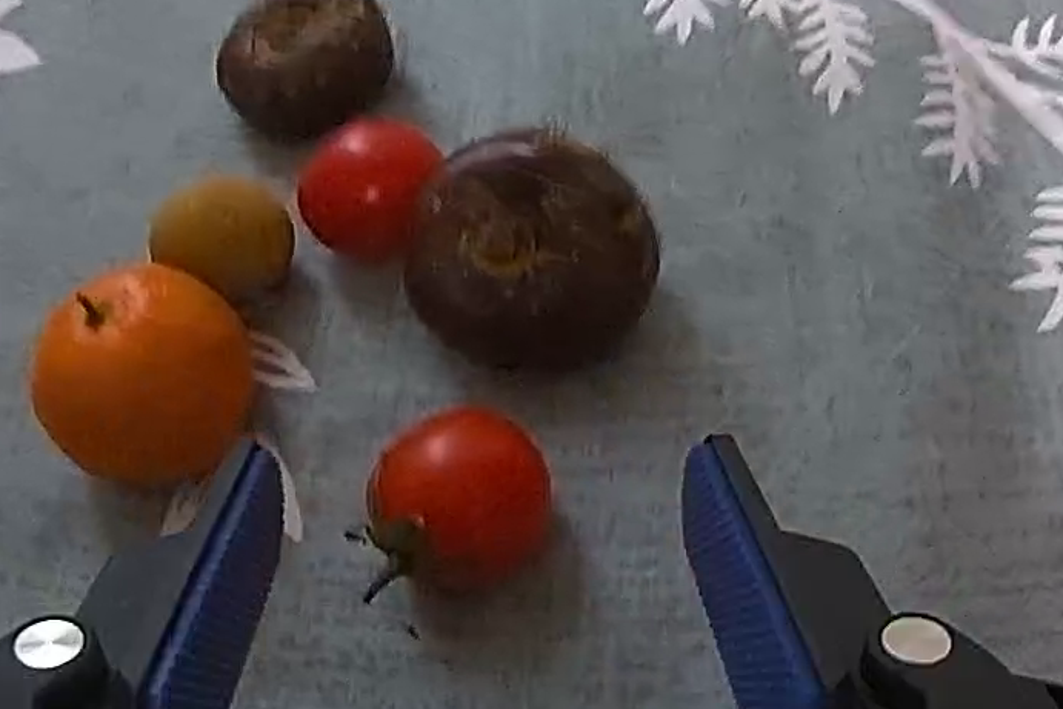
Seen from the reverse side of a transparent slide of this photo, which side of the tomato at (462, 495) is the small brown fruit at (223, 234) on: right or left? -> right
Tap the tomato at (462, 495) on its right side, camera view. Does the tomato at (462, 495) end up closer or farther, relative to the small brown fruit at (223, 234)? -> closer
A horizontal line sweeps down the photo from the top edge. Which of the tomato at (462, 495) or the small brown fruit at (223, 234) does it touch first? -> the small brown fruit
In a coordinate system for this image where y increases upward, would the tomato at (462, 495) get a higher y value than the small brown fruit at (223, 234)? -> no
